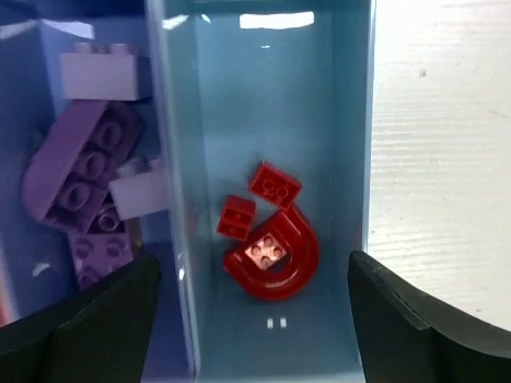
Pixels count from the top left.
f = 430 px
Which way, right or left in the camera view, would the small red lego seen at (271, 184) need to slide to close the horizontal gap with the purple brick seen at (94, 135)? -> left
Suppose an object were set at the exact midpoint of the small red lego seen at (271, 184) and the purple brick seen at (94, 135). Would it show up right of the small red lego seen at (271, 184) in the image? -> no
